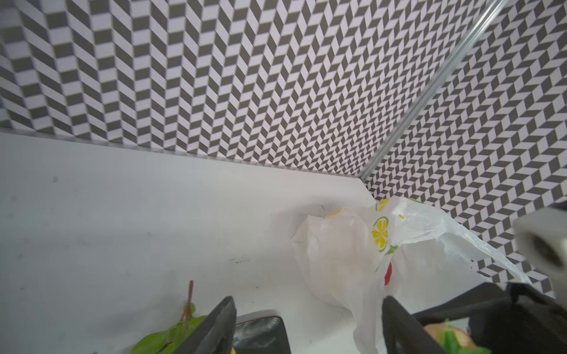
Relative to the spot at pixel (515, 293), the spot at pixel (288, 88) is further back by thirty-six centimetres.
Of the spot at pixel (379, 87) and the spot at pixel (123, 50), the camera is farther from the spot at pixel (379, 87).
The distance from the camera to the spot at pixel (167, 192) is forty-one centimetres.
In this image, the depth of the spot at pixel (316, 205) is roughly sixty-three centimetres.
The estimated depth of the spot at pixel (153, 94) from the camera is forty centimetres.
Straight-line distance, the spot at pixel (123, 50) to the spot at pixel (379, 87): sixty-two centimetres.
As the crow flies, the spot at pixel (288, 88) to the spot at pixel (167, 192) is thirty-six centimetres.
